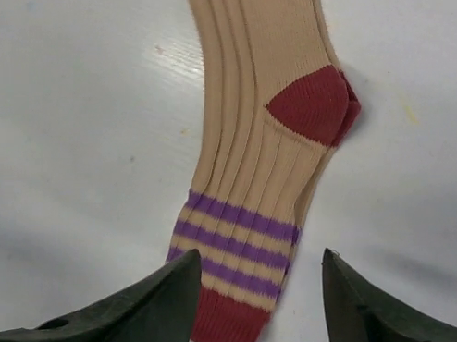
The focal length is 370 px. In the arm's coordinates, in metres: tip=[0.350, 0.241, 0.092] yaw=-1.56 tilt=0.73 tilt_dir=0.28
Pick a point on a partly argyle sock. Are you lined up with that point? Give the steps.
Partly argyle sock: at (277, 110)
Where the gripper would land if it went straight down: (294, 224)
Gap right in the picture ~ -0.010 m
Gap up in the picture ~ 0.067 m
Picture right, in the arm's axes = (cos(yaw), sin(yaw)) = (cos(-1.56), sin(-1.56)) = (0.011, -1.000)
Picture up, in the arm's axes = (-sin(yaw), cos(yaw)) = (1.000, 0.011)
Move = gap right * picture right + gap up * picture up = -0.010 * (0.011, -1.000) + 0.067 * (1.000, 0.011) = (0.067, 0.011) m
Goal = tip + move = (0.350, 0.241) + (0.067, 0.011) = (0.417, 0.252) m
Distance to move = sqrt(0.067**2 + 0.011**2) = 0.068 m
Lined up (within 0.02 m)? 0.068 >= 0.02, so no
